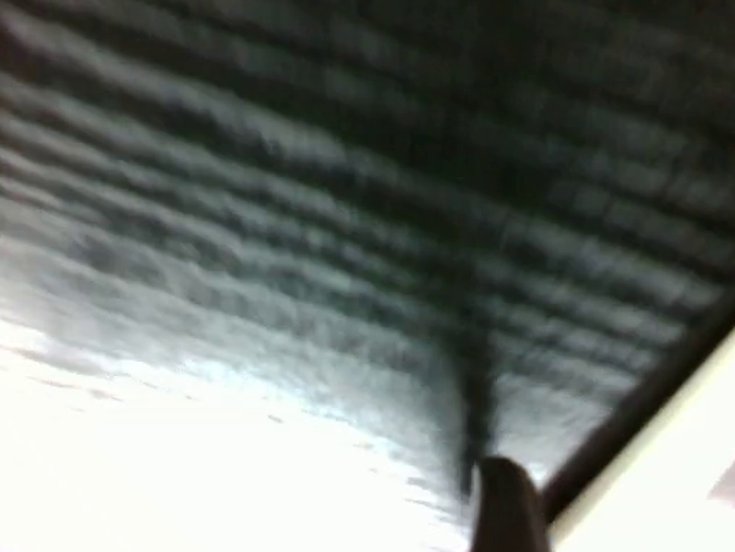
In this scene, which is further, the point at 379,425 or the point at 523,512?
the point at 379,425

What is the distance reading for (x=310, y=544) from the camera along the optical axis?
4.95 inches

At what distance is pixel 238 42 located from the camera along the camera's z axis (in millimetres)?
99

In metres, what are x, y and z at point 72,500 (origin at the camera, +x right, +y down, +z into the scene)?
(-0.041, 0.031, 0.121)

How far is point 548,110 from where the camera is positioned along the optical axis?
0.103m

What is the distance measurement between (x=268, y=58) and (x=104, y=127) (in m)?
0.021

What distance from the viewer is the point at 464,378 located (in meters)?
0.117

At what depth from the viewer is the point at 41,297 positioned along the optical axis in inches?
4.33

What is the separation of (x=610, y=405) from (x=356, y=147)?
0.166ft

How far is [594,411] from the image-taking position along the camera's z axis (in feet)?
0.396

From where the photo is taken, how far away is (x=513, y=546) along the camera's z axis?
9.0 cm

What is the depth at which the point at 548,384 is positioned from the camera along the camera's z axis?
11.9 centimetres

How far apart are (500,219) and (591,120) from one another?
1.6 cm

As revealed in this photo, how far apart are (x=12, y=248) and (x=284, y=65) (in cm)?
4.1

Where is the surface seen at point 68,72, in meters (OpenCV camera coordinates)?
(-0.034, -0.023, 0.100)

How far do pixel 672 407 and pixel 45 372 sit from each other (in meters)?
0.084

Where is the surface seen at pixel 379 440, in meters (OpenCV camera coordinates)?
(0.002, 0.023, 0.120)

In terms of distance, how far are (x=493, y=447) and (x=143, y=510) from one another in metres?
0.049

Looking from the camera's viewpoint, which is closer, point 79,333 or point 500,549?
point 500,549

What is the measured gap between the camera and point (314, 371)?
0.116 meters
